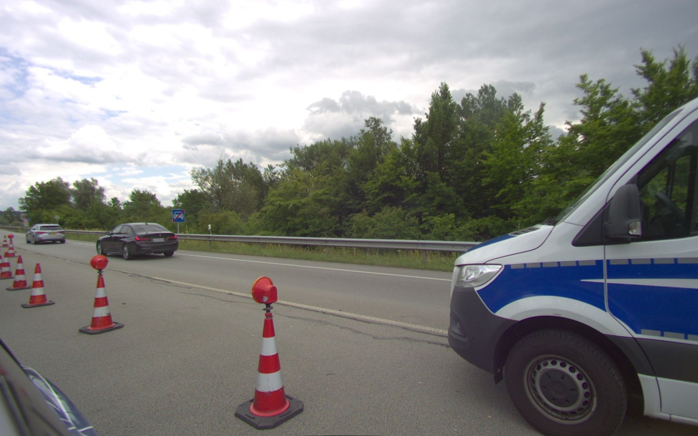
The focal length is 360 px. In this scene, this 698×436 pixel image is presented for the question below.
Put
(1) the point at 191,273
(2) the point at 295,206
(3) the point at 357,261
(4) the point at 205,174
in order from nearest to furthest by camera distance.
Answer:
(1) the point at 191,273 < (3) the point at 357,261 < (2) the point at 295,206 < (4) the point at 205,174

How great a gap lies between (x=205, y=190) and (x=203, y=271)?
4369cm

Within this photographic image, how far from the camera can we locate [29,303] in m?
6.53

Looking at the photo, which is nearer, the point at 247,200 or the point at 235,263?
the point at 235,263

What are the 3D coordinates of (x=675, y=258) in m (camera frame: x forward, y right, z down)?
(2.03, 1.85, 0.23)

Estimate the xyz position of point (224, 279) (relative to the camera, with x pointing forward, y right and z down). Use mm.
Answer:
(9422, -3095, 1580)

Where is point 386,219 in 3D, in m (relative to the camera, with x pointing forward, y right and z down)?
(16.00, 1.89, 0.14)

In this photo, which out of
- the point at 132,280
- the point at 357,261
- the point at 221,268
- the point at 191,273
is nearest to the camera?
the point at 132,280

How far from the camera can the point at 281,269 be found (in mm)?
11104

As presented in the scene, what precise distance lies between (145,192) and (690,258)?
70.6m

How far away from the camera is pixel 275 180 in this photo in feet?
258

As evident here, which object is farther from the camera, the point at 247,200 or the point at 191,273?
the point at 247,200

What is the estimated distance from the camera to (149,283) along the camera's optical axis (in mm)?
8930

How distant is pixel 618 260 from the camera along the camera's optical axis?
2309 mm

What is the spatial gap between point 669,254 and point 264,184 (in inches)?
3003

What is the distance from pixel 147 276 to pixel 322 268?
496 centimetres

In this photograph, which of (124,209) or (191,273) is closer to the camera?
(191,273)

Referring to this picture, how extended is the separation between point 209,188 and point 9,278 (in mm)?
41656

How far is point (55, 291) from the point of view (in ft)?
26.2

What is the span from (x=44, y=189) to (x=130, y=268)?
262 ft

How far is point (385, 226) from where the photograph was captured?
621 inches

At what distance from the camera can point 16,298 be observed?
23.8 ft

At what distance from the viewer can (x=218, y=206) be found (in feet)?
171
